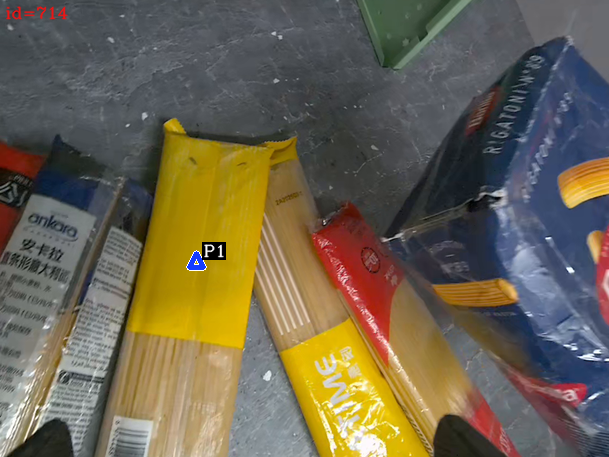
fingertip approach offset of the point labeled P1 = 161 millimetres
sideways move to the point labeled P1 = Left: 38 millimetres
